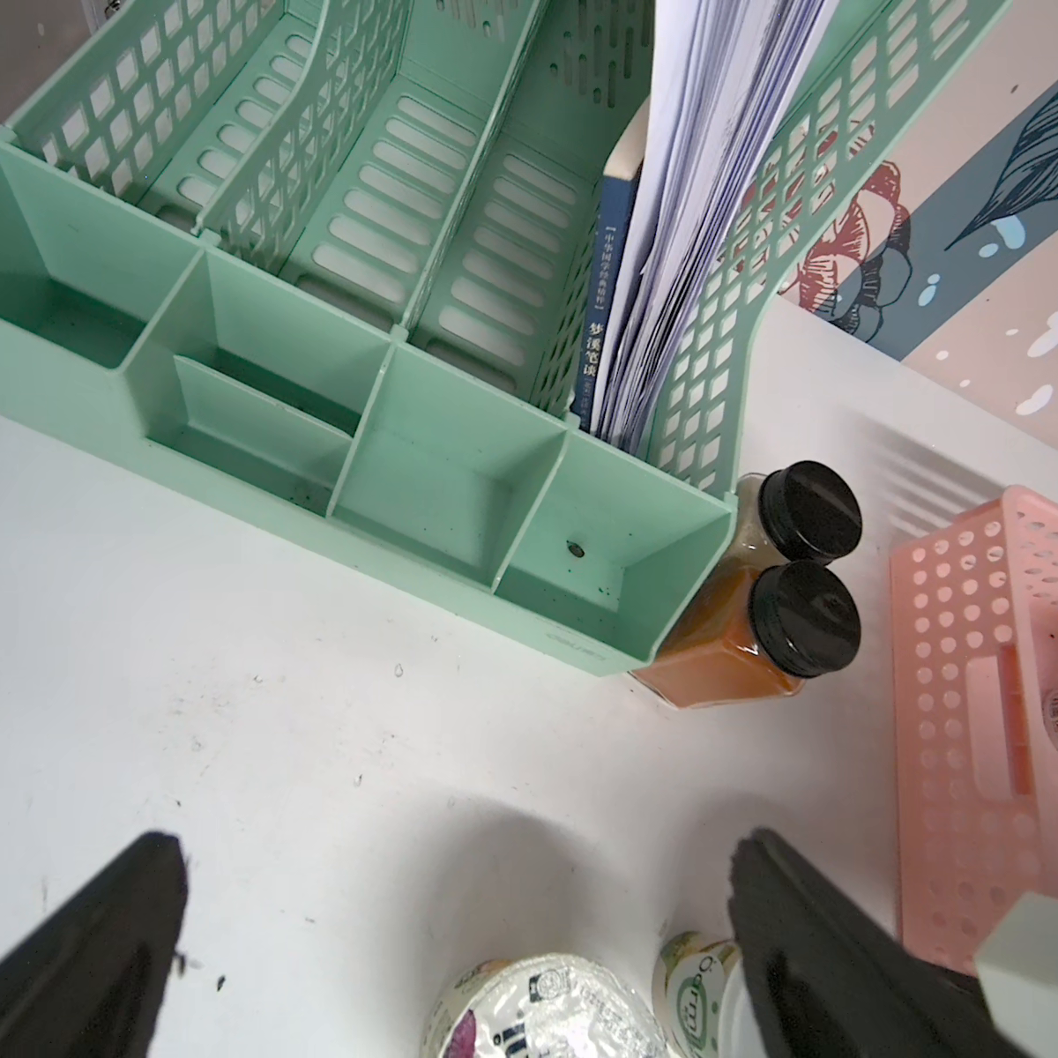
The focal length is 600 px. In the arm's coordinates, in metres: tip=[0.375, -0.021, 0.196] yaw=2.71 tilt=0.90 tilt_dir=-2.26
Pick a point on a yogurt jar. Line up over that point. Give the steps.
Yogurt jar: at (549, 1004)
Spot straight below the gripper: (332, 806)
Gap right in the picture ≈ 0.073 m
Gap up in the picture ≈ -0.058 m
Picture right, in the arm's axes = (cos(yaw), sin(yaw)) = (cos(2.71), sin(2.71)) = (-0.908, 0.418)
Picture up, in the arm's axes = (-sin(yaw), cos(yaw)) = (-0.418, -0.908)
Move = gap right × picture right + gap up × picture up = 0.073 × (-0.908, 0.418) + (-0.058) × (-0.418, -0.908) = (-0.042, 0.083) m
Target = tip + move = (0.375, -0.021) + (-0.042, 0.083) = (0.333, 0.062) m
Distance to move = √((-0.042)² + 0.083²) = 0.093 m
Already lined up (within 0.02 m)? 0.093 ≥ 0.02, so no
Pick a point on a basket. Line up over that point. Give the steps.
Basket: at (325, 137)
Spot straight below the gripper: (332, 806)
Gap right in the picture ≈ -0.032 m
Gap up in the picture ≈ 0.314 m
Picture right, in the arm's axes = (cos(yaw), sin(yaw)) = (cos(2.71), sin(2.71)) = (-0.908, 0.418)
Picture up, in the arm's axes = (-sin(yaw), cos(yaw)) = (-0.418, -0.908)
Move = gap right × picture right + gap up × picture up = -0.032 × (-0.908, 0.418) + 0.314 × (-0.418, -0.908) = (-0.102, -0.298) m
Target = tip + move = (0.375, -0.021) + (-0.102, -0.298) = (0.273, -0.319) m
Distance to move = √((-0.102)² + (-0.298)²) = 0.315 m
Already lined up (within 0.02 m)? 0.315 ≥ 0.02, so no
